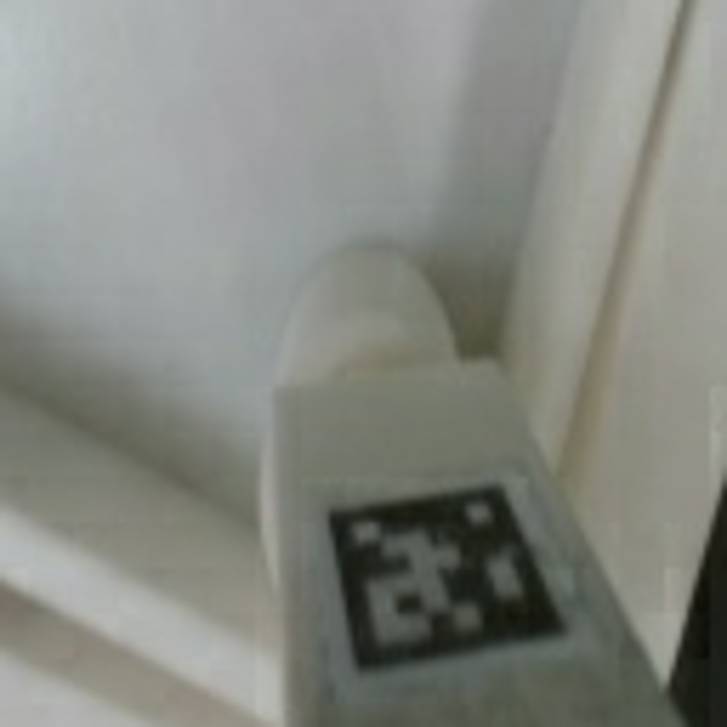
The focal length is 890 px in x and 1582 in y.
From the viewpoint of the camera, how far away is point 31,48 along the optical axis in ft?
0.496

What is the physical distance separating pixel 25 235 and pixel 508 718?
11.1cm

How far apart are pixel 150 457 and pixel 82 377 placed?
0.046 feet

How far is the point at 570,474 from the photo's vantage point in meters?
0.133

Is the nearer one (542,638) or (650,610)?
(542,638)

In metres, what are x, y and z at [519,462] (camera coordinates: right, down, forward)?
(0.019, 0.007, 0.106)

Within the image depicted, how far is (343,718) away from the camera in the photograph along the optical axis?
7.6 centimetres

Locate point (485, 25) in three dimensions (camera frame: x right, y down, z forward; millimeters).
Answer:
(20, -32, 150)

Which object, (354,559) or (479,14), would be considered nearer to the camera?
(354,559)

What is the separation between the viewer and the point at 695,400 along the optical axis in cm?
13.0

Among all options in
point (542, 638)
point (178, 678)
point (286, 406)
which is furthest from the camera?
point (178, 678)

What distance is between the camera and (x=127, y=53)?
5.96 inches

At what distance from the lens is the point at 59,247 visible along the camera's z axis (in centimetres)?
15.7

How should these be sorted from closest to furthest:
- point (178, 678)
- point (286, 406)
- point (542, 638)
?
point (542, 638) < point (286, 406) < point (178, 678)

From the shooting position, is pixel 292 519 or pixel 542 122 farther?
pixel 542 122

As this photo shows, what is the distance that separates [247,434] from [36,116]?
0.046 meters

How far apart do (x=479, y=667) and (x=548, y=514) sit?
2.2 cm

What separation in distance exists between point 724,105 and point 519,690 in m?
0.069

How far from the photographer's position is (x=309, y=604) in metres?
0.088

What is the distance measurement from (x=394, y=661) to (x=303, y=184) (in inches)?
3.24

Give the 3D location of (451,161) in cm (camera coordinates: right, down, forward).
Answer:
(1.5, -2.0, 15.5)

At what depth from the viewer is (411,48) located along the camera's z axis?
15.1cm

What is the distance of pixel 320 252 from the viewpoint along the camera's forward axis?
0.157m
